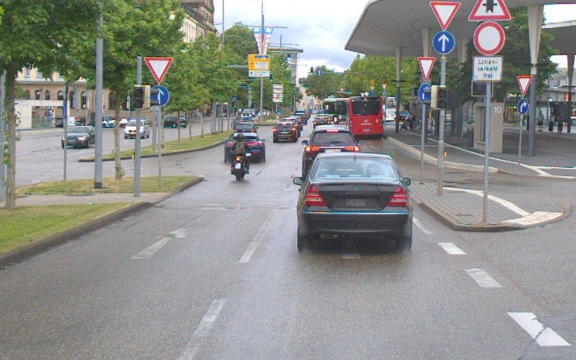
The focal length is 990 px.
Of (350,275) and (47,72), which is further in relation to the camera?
(47,72)

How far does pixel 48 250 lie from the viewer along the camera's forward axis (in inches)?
589

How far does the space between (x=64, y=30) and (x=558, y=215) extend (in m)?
10.7

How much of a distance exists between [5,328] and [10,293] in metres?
2.09

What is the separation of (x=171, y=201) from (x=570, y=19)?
47.5 m

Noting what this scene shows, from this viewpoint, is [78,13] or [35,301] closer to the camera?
[35,301]

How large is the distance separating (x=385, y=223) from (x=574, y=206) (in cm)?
1048

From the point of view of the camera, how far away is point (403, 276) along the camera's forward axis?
11711mm

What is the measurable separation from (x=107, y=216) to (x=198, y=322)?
36.0ft

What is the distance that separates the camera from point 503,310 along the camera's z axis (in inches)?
372

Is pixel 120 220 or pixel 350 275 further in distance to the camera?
pixel 120 220

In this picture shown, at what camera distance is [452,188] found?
28757 millimetres

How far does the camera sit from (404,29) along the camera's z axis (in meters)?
65.8

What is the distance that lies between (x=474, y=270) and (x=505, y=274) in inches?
15.8

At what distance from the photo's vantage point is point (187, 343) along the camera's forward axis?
8000 millimetres

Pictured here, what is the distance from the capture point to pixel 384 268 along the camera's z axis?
1242 centimetres

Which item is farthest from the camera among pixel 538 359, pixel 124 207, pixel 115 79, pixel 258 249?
pixel 115 79

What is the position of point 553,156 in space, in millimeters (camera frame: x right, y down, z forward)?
(12504, -1052, 46117)

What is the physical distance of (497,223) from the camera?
17.7 m

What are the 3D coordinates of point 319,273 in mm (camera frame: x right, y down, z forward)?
(388, 1075, 12038)

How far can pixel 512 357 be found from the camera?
24.5 feet

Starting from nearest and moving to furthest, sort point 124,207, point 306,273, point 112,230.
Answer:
point 306,273 → point 112,230 → point 124,207

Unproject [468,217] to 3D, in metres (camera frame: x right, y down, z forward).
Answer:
(3.47, 0.68, 18.97)
